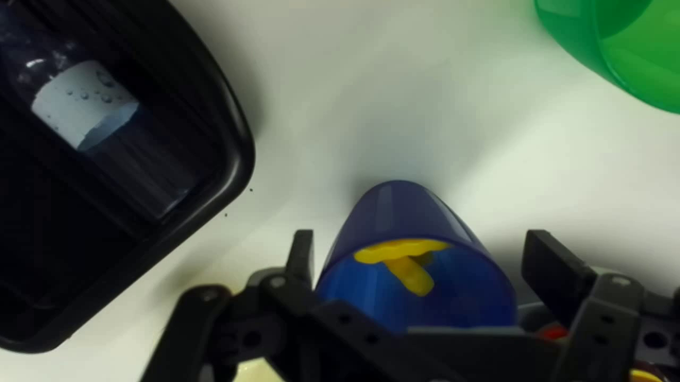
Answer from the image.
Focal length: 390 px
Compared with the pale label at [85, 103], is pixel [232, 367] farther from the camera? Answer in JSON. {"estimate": false}
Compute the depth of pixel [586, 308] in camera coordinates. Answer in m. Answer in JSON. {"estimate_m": 0.093}
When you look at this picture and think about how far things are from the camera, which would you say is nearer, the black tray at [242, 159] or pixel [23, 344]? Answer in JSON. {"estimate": "black tray at [242, 159]"}
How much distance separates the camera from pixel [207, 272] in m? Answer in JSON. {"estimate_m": 0.252}
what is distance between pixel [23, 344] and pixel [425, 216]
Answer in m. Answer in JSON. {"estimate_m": 0.269}
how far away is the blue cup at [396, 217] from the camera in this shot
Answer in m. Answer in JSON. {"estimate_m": 0.160}
